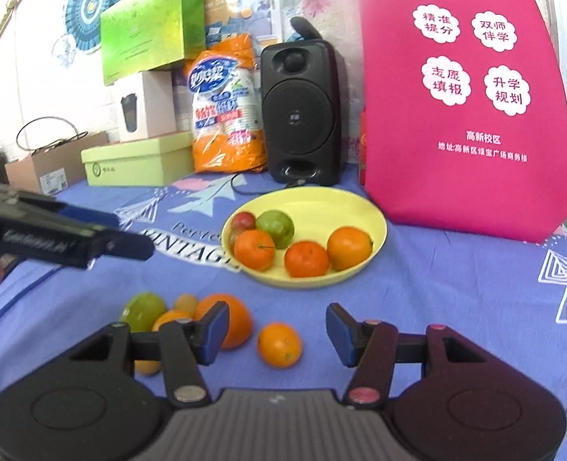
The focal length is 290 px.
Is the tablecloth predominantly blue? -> Yes, the tablecloth is predominantly blue.
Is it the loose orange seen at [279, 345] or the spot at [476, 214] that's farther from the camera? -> The spot at [476, 214] is the farther one.
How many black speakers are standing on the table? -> One speaker.
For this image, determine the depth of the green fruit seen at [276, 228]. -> 12.3 inches or so.
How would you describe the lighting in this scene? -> The scene is brightly and fairly evenly lit.
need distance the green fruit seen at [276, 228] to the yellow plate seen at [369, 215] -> I'd say 4.7 inches.
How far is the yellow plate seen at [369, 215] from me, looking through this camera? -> Close to 13.9 inches.
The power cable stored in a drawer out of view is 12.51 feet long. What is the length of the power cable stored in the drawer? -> The power cable stored in the drawer is 12.51 feet long.
